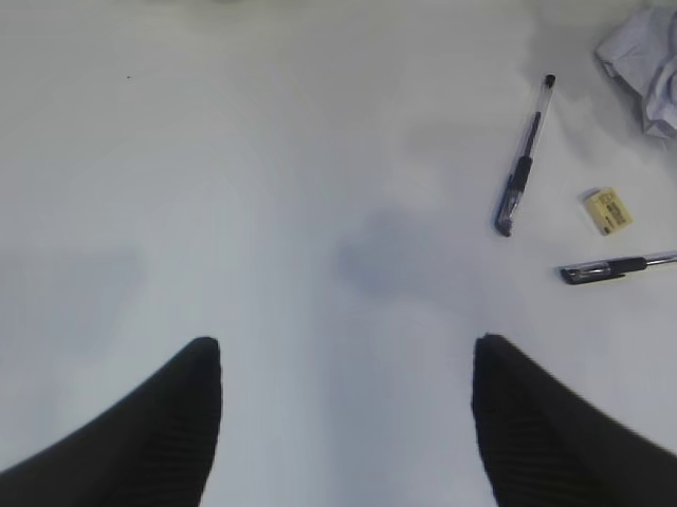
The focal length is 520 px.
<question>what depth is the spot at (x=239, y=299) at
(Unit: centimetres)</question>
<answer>about 35.2cm</answer>
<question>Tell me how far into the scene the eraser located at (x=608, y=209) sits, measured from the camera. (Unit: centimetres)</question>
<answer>about 40.2cm</answer>
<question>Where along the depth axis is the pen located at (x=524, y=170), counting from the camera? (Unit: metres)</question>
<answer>about 0.404m</answer>
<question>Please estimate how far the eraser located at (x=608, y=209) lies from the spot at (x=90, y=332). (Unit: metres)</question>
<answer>about 0.380m</answer>
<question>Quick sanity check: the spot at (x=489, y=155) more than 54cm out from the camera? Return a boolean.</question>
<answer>false</answer>
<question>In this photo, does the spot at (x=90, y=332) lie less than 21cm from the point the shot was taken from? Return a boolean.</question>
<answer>false</answer>
